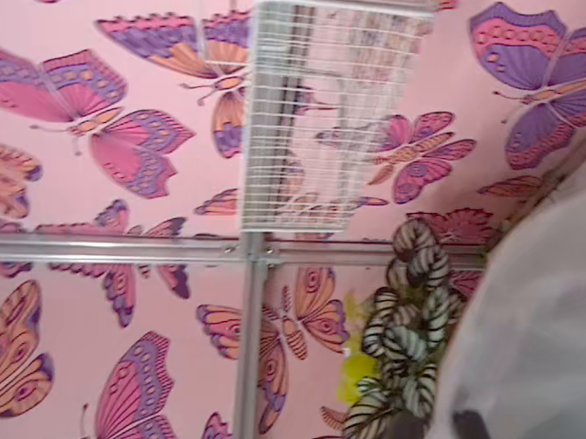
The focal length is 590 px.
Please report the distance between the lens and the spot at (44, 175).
32.6in
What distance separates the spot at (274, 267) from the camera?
40.5in
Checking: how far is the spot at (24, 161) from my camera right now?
31.4in
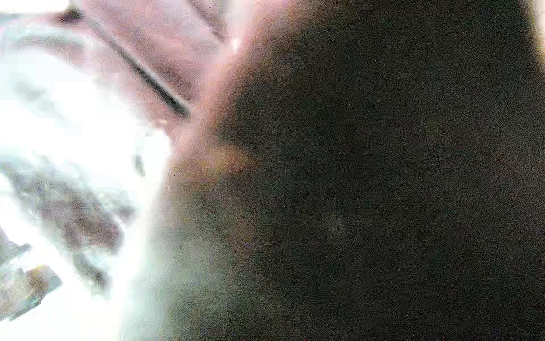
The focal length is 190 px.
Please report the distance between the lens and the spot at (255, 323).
2.4in
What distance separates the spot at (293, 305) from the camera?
5.0in
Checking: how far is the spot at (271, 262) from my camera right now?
5.3in
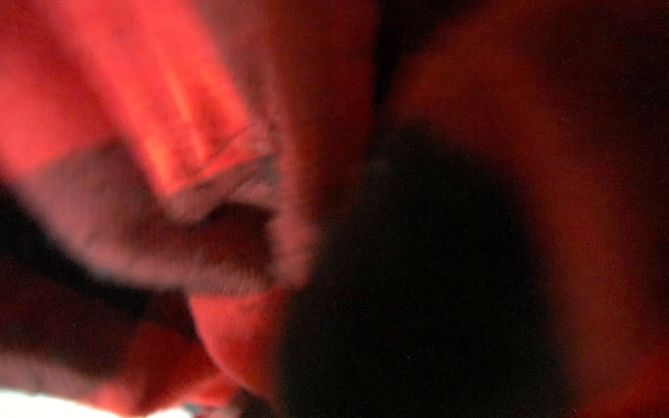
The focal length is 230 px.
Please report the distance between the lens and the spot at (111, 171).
1.9in
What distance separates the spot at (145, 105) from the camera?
1.7in
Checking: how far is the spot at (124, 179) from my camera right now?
1.9in
